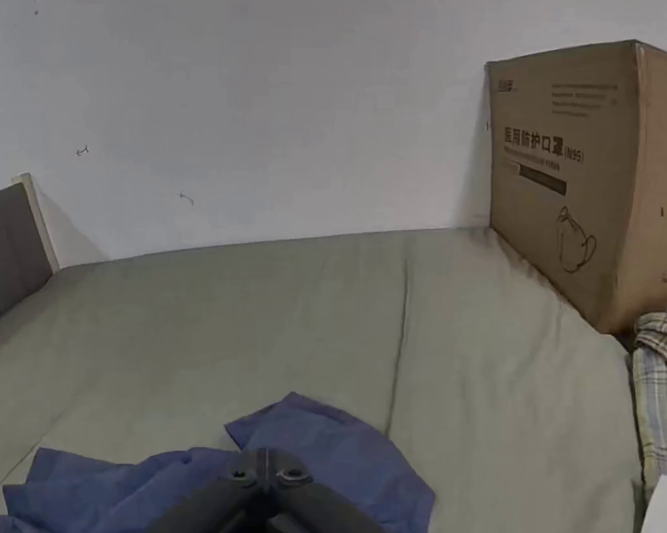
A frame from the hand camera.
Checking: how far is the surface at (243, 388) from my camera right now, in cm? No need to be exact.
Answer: 50 cm
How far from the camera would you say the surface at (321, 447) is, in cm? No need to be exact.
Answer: 38 cm
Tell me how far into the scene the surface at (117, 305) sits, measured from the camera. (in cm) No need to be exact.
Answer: 78 cm
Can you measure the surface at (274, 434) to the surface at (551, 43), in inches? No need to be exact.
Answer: 49 in
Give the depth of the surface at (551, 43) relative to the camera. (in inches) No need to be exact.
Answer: 35 in
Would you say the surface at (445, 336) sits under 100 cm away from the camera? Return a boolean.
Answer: true
